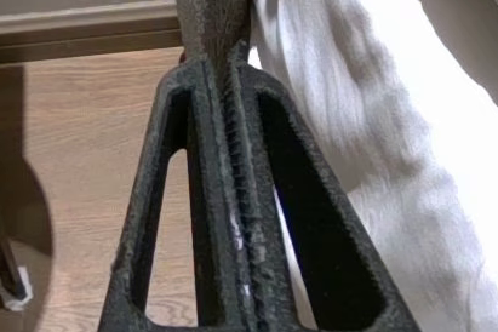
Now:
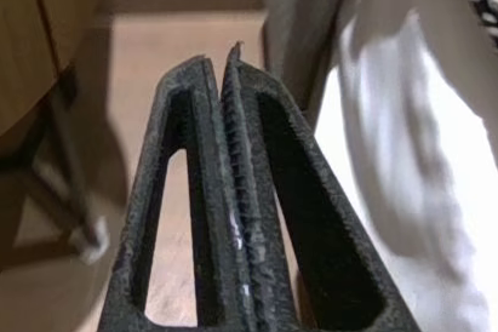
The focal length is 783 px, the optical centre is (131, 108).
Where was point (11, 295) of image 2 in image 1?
out of view
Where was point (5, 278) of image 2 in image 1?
out of view
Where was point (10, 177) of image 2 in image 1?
out of view
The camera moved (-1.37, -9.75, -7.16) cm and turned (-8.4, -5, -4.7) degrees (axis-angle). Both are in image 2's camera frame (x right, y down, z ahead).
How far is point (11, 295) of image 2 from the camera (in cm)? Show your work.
In image 1: out of view, so can't triangulate
Depth ≈ 91.6 cm
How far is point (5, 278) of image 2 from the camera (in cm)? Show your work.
In image 1: out of view, so can't triangulate
Depth ≈ 92.8 cm
